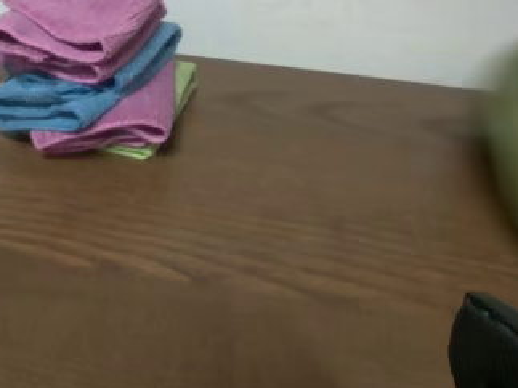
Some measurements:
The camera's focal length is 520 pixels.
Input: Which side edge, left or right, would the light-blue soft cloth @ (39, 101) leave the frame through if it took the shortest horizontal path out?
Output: left
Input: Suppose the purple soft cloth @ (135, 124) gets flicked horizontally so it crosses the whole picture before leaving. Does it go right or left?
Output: right
